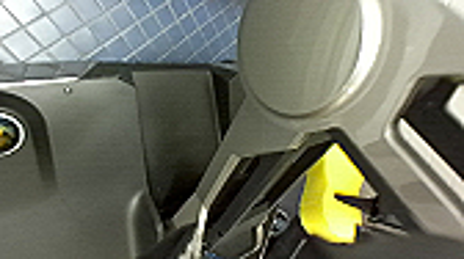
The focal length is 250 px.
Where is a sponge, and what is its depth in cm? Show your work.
Location: (327, 208)
Opposite edges: (306, 191), (358, 194)
Apparent size = sqrt((358 - 306)**2 + (194 - 191)**2) = 52 px
Physical size ~ 10.8 cm
Depth = focal length * physical size / apparent size = 250 * 10.8 / 52 = 51.9 cm
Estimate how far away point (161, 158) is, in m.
0.466
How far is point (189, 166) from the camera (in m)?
0.505
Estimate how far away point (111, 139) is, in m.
0.370
